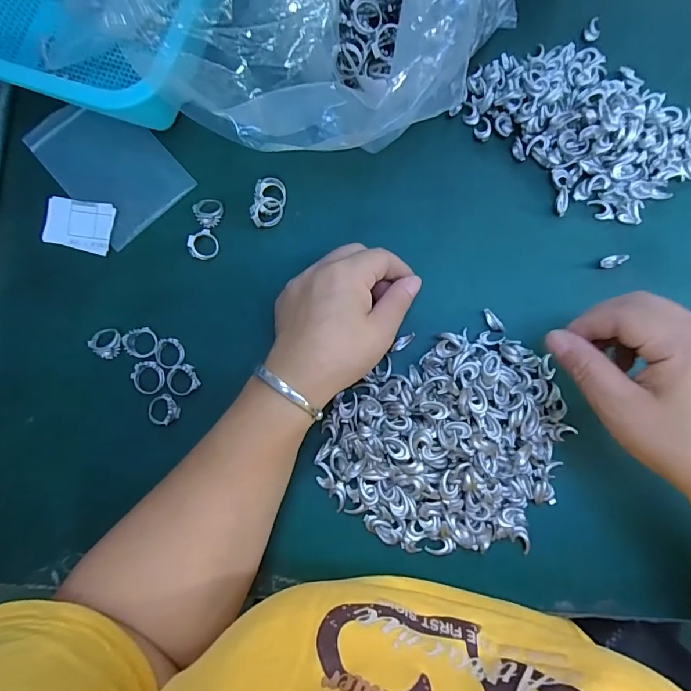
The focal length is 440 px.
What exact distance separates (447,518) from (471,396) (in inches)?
3.34

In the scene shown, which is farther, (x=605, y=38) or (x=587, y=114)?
(x=605, y=38)

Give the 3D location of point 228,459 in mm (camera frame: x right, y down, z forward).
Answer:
(-67, 65, 251)

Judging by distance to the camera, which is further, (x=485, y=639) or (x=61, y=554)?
(x=61, y=554)

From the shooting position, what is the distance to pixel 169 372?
321mm

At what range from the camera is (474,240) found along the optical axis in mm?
329

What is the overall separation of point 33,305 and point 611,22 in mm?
496

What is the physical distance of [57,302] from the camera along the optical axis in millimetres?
328

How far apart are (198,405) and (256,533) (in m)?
0.10

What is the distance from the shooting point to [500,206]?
33.1 centimetres

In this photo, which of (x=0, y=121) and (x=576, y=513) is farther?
(x=0, y=121)

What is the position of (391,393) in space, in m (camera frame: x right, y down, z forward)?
(0.032, 0.033, 0.307)

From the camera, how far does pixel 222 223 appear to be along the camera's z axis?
33.1 centimetres

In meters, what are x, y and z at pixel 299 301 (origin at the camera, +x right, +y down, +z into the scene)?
(-0.028, -0.027, 0.270)

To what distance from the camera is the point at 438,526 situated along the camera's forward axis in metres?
0.29

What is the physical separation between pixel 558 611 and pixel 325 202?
0.33m

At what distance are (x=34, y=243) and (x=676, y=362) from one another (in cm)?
42.2

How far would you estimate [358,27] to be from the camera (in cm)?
29.0

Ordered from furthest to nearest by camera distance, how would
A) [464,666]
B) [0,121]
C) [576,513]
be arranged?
[0,121] > [576,513] > [464,666]

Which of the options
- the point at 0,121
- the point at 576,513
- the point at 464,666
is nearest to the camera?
the point at 464,666

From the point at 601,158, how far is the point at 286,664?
36.6cm

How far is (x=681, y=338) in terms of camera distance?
21.2 centimetres

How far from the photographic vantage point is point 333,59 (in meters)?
0.29
